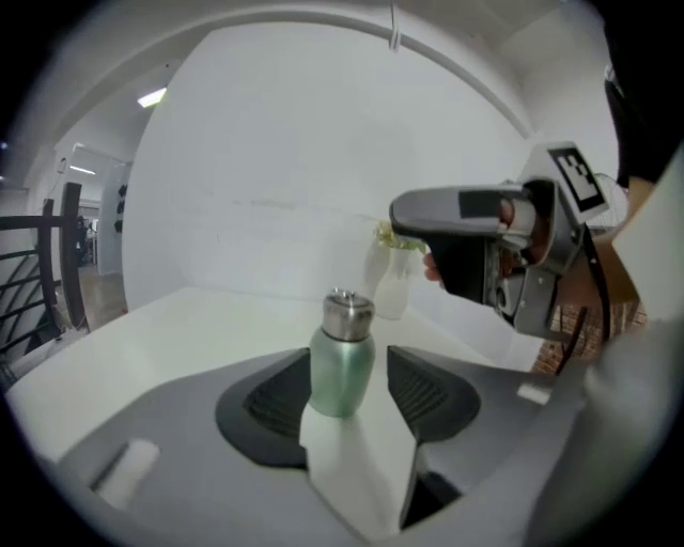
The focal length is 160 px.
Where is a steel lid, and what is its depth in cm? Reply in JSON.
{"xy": [347, 313], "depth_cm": 13.2}
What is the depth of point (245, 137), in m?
0.380
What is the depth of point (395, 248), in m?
0.430
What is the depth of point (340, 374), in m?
0.135
